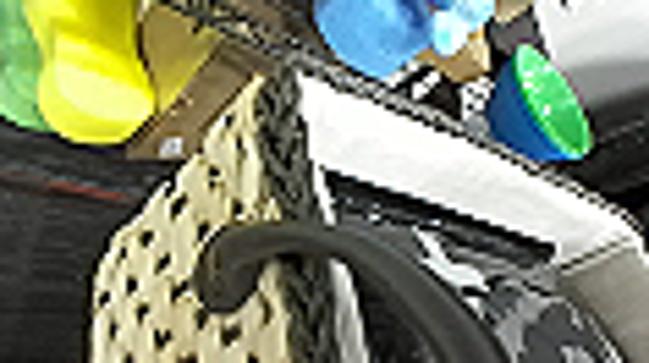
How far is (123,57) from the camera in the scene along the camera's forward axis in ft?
1.982

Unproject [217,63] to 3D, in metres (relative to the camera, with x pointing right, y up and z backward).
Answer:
(-0.108, 0.120, -0.527)

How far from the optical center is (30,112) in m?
0.634

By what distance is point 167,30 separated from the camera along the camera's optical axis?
0.612 meters

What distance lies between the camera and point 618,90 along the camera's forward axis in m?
0.968

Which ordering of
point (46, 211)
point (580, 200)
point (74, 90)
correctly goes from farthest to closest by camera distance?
1. point (46, 211)
2. point (74, 90)
3. point (580, 200)

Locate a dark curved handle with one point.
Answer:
[365,277]

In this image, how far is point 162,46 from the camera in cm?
61.2

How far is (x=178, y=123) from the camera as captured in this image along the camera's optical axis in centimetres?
57.9

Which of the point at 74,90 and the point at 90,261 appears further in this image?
the point at 90,261

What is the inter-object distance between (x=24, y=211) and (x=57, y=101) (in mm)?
353

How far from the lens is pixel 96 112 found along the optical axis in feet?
1.889

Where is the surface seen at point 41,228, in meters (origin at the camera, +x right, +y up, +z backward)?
(-0.458, -0.078, -0.838)

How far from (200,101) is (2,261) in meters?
0.471

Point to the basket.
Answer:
(200,316)

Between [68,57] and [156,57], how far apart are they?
93 mm

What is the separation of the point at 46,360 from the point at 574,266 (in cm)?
76.0

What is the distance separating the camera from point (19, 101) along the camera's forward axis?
628mm

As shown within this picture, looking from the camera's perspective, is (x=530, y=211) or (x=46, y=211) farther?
(x=46, y=211)
